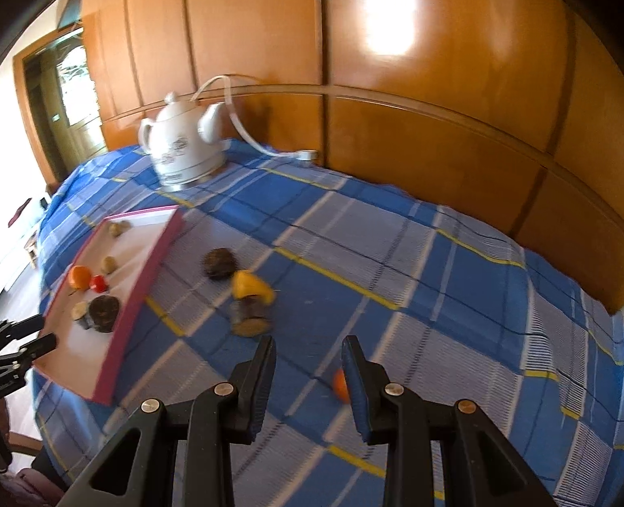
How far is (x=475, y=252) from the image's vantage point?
12.06 inches

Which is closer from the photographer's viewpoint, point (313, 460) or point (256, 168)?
point (313, 460)

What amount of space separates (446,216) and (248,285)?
0.316 metres

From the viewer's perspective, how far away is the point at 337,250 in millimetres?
310

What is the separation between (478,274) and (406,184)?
211 millimetres

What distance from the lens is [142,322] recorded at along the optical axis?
233 millimetres

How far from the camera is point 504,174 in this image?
29.2cm

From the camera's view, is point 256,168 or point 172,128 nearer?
point 172,128

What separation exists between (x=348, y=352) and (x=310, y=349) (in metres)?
0.131

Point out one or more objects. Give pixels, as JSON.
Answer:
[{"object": "small orange tangerine", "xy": [341, 385]}]

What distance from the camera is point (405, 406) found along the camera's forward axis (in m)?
0.065

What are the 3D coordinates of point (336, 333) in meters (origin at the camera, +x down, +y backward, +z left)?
(0.078, -0.234, -0.024)

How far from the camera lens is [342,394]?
0.175 metres

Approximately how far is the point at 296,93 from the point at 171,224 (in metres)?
0.330

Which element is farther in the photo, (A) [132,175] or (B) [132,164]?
(B) [132,164]

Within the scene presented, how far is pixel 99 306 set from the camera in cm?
20.8

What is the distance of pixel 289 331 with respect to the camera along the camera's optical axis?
0.773 ft

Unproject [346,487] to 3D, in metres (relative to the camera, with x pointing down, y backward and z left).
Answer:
(0.183, -0.129, -0.029)
